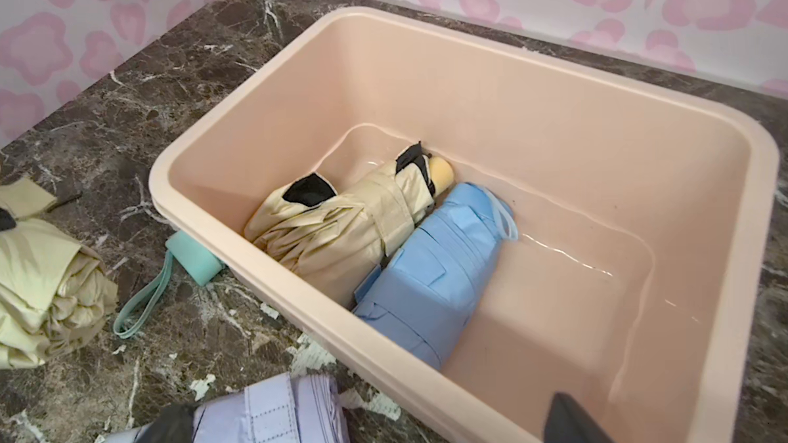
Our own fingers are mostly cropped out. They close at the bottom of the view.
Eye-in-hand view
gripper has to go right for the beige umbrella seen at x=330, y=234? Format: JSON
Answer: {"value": false}
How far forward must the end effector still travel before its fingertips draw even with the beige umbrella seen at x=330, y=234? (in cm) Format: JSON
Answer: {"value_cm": 19.3}
